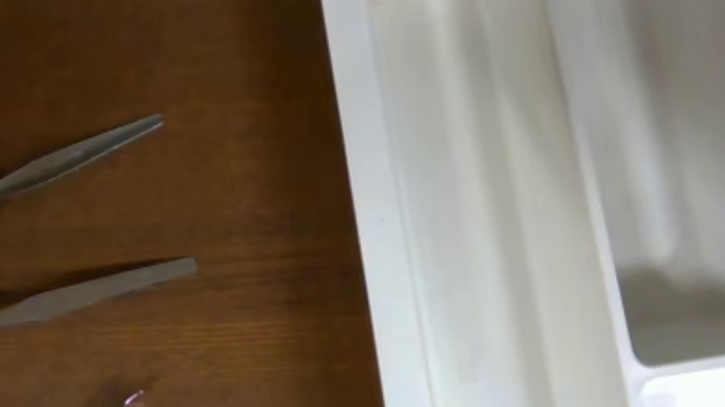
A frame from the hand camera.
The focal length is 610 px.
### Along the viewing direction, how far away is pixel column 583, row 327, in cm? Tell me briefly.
It's about 24.9 cm away.

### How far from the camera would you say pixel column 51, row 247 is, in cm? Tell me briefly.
I'd estimate 27.3 cm.

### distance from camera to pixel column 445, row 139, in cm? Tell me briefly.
Around 28.9 cm.

